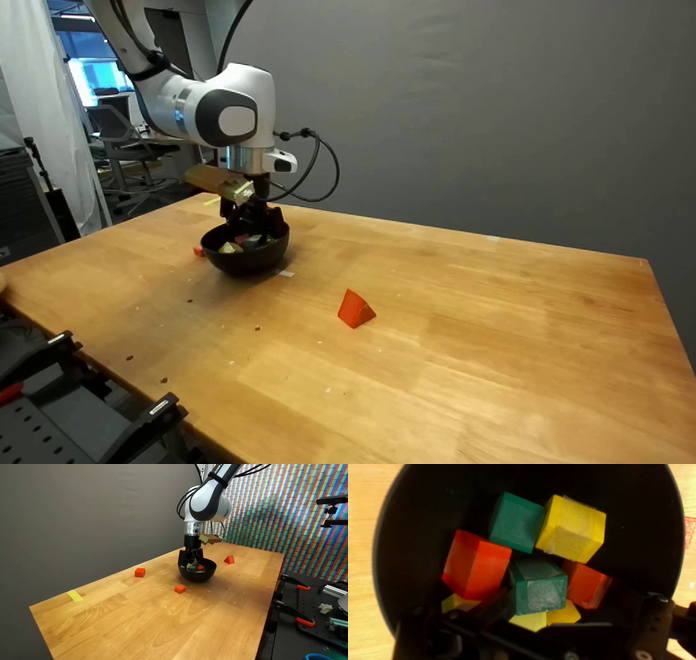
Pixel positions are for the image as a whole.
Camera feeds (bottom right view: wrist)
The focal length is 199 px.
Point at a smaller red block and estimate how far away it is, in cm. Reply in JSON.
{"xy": [588, 585], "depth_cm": 14.9}
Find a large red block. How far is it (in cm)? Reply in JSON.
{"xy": [477, 566], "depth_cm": 12.2}
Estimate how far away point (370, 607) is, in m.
0.16
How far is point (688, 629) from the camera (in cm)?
11.2
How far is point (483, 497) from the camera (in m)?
0.14
